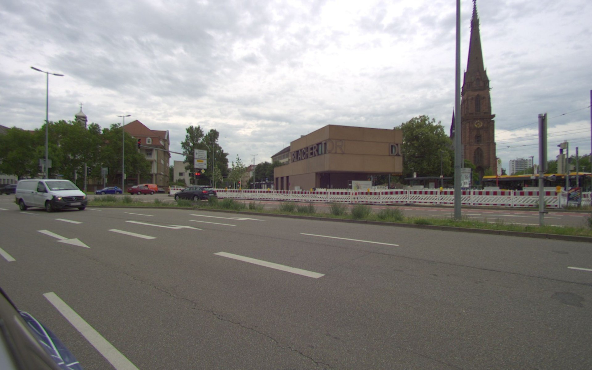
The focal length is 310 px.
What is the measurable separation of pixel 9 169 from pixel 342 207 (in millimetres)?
95790

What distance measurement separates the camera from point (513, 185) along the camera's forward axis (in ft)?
124

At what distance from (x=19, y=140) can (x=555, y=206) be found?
105 meters

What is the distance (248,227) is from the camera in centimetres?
1079

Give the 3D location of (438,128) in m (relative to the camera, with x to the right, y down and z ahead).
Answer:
(37.79, -13.95, 78.96)

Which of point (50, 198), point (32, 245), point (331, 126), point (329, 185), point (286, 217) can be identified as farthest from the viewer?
point (329, 185)

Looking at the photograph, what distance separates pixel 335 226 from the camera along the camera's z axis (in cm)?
1081

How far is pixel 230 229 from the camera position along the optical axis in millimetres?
10333

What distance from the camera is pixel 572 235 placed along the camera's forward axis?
290 inches

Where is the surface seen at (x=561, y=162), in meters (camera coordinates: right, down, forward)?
(19.17, -1.50, 21.84)

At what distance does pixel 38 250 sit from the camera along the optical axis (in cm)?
737

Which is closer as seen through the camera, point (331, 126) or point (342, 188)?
point (331, 126)

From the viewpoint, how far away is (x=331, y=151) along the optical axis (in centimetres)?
3172

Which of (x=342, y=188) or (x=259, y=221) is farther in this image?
(x=342, y=188)

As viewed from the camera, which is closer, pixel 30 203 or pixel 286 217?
pixel 286 217

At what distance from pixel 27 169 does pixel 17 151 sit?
275 inches

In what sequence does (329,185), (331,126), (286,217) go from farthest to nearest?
(329,185) → (331,126) → (286,217)

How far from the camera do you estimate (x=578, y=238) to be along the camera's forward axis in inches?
286

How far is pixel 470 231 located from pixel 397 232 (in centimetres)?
198

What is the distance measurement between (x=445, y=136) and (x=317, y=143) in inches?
2260

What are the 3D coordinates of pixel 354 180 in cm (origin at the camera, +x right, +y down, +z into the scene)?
(744, -40, 3648)

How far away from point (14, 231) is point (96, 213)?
669 centimetres

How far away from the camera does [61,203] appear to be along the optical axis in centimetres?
1793
